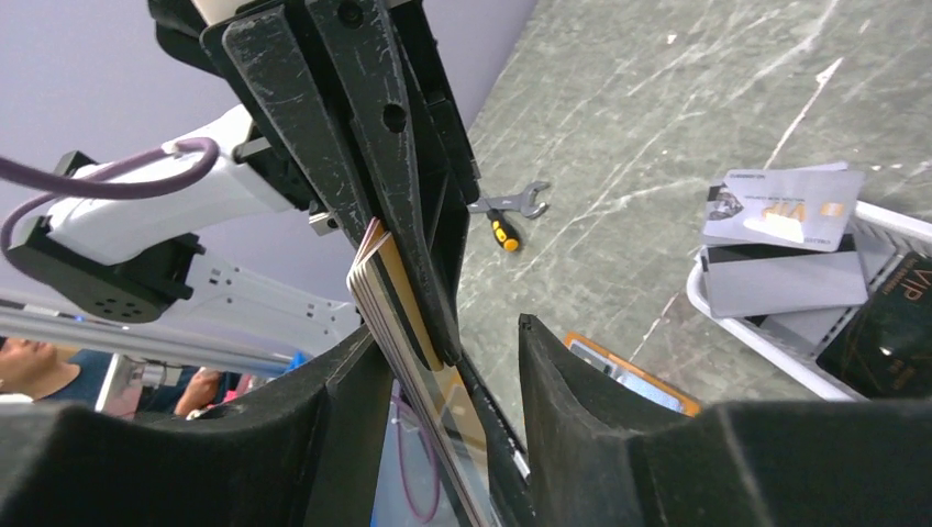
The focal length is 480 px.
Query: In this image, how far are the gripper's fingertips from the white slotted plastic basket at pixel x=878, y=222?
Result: approx 10.7 in
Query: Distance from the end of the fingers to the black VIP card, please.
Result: Estimated at 10.8 in.
